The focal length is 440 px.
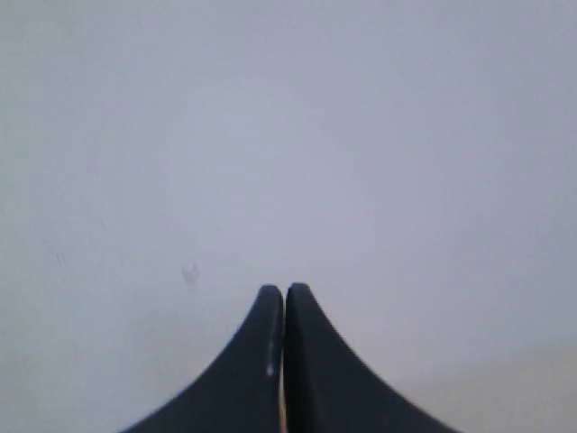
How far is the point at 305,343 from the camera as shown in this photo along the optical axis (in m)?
0.086

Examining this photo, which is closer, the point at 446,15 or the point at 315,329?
the point at 315,329

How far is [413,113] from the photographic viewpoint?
48.5 cm

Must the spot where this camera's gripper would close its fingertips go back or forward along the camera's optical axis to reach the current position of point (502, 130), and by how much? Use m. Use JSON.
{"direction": "forward", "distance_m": 0.366}

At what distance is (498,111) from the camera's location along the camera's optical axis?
48.5 centimetres

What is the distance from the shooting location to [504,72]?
1.588 feet

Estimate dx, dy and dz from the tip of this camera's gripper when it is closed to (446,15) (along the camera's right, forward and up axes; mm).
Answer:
(172, 362, 227)

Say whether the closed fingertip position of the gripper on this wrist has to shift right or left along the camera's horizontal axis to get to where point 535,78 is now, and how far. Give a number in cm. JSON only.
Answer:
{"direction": "right", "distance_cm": 26.8}

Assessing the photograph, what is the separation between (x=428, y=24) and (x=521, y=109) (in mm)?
136

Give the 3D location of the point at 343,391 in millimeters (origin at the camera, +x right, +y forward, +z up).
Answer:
(9, 70, -31)

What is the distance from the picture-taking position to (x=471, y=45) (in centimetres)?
48.3

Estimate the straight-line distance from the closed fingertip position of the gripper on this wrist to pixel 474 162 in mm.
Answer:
425

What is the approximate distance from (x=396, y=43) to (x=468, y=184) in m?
0.172

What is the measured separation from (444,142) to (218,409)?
0.468 m

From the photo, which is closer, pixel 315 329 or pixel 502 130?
pixel 315 329

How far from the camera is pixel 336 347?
0.087 meters

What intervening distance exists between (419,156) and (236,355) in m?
0.439

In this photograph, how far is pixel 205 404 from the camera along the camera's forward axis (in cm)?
6.6

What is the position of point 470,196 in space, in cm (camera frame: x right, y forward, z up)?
(20.0, 48.7, 0.1)

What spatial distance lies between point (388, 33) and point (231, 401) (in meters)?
0.479

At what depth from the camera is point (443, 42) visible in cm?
48.3

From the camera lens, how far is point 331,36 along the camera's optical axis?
48.2 centimetres

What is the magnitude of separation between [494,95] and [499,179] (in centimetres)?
9.2

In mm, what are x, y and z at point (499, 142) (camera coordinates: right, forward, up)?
(230, 486, 59)
